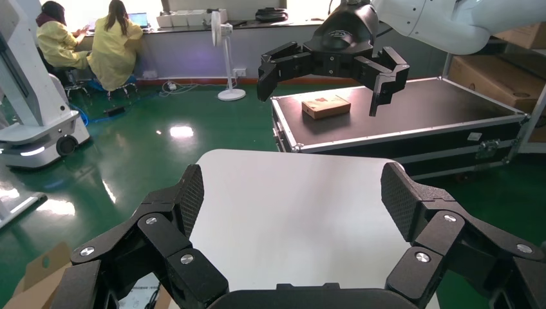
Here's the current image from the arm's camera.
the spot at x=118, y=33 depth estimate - 121 inches.
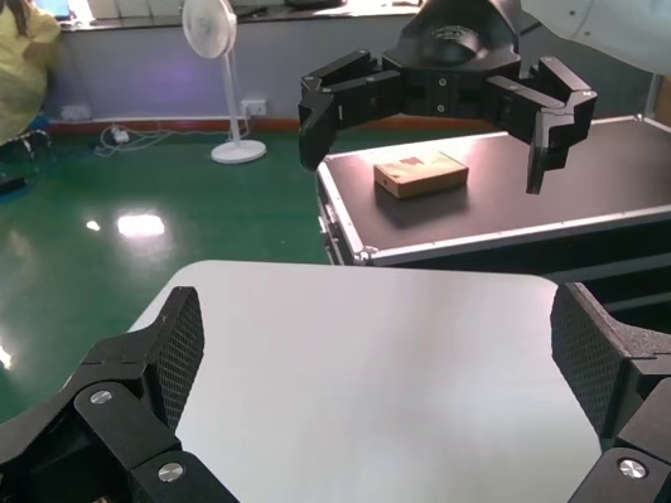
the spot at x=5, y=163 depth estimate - 134 inches.
